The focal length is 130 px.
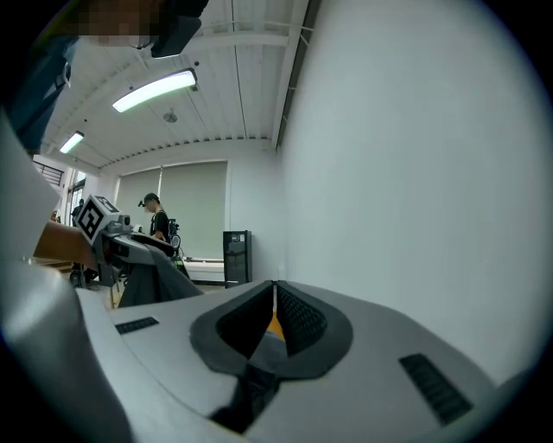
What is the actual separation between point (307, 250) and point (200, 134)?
2.80 meters

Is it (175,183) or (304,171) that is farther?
(175,183)

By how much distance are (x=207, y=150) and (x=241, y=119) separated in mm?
923

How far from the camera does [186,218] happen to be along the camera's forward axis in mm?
2273

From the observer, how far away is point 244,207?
7.395 ft

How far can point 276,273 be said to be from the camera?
2.20 metres

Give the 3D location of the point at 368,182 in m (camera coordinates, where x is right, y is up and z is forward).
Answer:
(0.375, 0.145, 0.464)

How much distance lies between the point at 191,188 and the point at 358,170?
108.63 inches

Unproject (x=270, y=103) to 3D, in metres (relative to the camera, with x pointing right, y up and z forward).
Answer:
(-0.099, 1.743, 1.602)

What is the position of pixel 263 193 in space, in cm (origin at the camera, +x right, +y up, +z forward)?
(-23.8, 43.8, 227.2)

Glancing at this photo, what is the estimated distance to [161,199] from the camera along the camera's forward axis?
2.25 meters

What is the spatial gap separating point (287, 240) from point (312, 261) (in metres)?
0.90

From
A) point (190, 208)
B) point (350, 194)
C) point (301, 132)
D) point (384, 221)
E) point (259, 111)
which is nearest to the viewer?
point (384, 221)

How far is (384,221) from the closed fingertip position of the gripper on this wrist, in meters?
0.49

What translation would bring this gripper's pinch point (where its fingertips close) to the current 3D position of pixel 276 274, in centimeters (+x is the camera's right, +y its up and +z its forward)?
(-0.2, -94.9, 208.9)

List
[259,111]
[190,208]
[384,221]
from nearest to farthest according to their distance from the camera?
[384,221] → [259,111] → [190,208]

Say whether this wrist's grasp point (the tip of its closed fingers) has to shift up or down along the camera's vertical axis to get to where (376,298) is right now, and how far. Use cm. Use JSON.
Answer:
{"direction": "down", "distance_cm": 26.1}

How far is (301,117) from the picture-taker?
3.906 feet

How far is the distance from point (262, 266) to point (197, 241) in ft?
4.39

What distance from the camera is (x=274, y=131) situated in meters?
2.05

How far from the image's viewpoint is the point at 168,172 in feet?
7.42

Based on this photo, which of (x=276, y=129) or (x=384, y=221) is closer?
(x=384, y=221)

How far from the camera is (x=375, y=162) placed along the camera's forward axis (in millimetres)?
409

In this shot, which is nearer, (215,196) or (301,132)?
(301,132)

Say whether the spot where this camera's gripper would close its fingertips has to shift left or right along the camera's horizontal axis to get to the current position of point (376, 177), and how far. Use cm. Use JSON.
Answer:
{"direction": "right", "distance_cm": 38.6}

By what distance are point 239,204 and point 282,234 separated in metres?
0.92

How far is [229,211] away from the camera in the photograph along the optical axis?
2.23 meters
